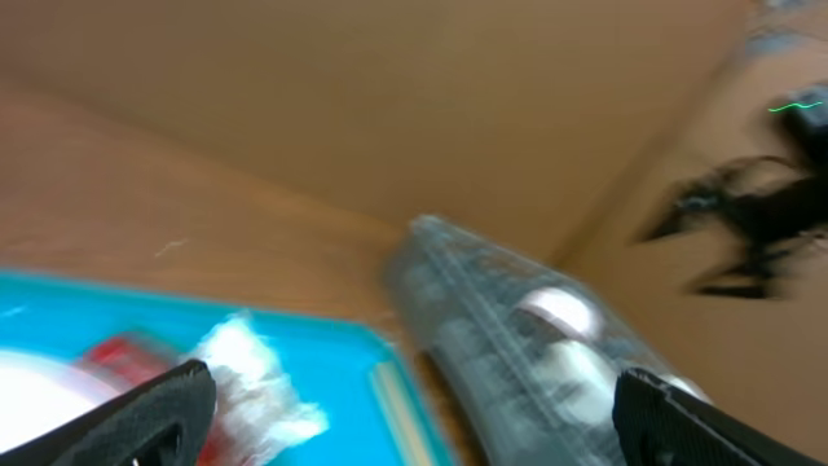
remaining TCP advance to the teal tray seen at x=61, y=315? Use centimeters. Approx. 14.7 cm.
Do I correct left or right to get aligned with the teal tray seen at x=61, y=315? Pretty sure it's left.
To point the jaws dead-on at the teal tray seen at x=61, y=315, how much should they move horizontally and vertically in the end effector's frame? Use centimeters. It's 22.8 cm to the left and 9.3 cm down.
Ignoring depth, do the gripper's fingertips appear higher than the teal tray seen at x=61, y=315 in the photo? No.
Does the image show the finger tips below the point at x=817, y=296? Yes.
